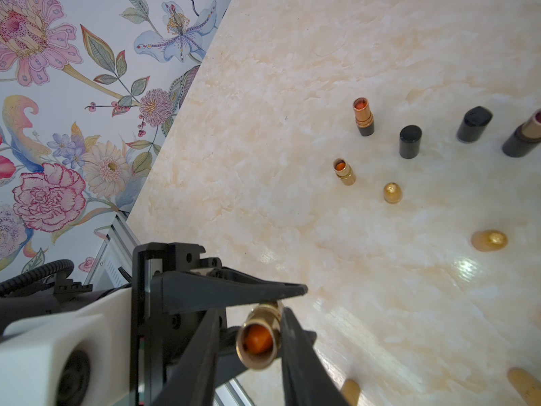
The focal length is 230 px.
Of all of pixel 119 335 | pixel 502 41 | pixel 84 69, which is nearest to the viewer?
pixel 119 335

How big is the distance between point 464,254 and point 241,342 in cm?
26.5

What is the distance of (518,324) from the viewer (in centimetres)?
23.5

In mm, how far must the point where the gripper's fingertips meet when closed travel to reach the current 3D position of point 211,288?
33

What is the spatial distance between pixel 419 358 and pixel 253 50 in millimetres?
529

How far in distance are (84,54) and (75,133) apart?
0.490 ft

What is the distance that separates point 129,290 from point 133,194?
0.570m

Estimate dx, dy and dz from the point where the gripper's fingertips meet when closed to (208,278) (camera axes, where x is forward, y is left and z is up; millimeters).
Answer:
(25, 25, 9)

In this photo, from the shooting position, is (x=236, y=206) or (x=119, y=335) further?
(x=236, y=206)

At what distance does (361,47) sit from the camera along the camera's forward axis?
14.08 inches

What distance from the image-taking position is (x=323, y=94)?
0.371m

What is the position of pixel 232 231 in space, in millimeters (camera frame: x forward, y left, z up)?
(399, 70, -47)

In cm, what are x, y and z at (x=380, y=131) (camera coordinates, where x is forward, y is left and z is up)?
(32.1, -14.7, 9.1)

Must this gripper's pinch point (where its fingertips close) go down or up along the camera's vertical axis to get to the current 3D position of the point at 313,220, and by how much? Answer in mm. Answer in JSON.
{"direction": "up", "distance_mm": 25}

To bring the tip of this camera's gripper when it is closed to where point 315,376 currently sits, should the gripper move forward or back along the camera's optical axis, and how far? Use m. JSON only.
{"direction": "back", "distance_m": 0.030}

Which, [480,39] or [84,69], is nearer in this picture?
[480,39]

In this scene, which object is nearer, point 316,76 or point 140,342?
point 140,342

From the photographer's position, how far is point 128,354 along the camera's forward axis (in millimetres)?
119

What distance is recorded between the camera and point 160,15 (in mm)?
471

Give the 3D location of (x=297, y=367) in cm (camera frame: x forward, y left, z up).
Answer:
(7.1, -0.8, -4.6)

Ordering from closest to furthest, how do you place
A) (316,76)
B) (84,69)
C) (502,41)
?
(502,41) < (316,76) < (84,69)

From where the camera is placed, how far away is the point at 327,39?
389 mm

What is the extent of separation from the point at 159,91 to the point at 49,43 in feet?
0.706

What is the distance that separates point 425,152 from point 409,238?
9.9 cm

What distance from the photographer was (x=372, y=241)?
299 millimetres

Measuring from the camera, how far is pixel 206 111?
497mm

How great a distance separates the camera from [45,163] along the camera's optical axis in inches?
16.80
